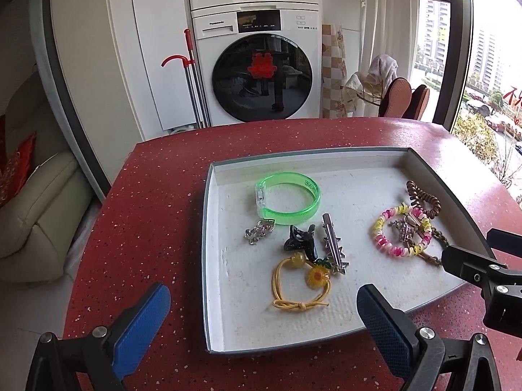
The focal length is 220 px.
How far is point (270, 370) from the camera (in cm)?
14.2
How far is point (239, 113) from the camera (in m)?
1.064
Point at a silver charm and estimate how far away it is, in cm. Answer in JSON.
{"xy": [264, 226], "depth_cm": 22.5}
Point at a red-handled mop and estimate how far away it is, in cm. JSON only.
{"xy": [186, 62], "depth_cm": 65.4}
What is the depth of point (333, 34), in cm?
82.6
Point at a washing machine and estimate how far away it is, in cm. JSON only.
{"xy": [259, 57], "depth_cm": 83.8}
